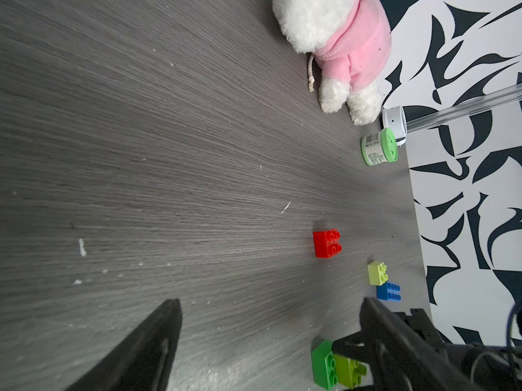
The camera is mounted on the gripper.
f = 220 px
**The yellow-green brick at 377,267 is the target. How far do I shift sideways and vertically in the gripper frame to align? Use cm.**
The sideways and vertical offset from the gripper's axis to the yellow-green brick at 377,267 is 19.5 centimetres to the right and 20.4 centimetres down.

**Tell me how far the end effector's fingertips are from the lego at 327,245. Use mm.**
Right now, the lego at 327,245 is 202 millimetres from the gripper tips.

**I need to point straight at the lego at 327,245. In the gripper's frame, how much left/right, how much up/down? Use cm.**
To center the lego at 327,245 on the tool axis, the gripper moves 7.8 centimetres to the right and 10.0 centimetres down.

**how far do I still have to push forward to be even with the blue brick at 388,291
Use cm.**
The fingertips would come level with the blue brick at 388,291 after a forward move of 21.4 centimetres.

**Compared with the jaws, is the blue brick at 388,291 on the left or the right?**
The blue brick at 388,291 is positioned to the gripper's right.

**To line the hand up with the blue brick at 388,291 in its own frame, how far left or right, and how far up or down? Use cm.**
To center the blue brick at 388,291 on the tool axis, the gripper moves 22.2 centimetres to the right and 24.9 centimetres down.

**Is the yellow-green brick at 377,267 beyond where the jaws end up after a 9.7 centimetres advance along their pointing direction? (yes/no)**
yes

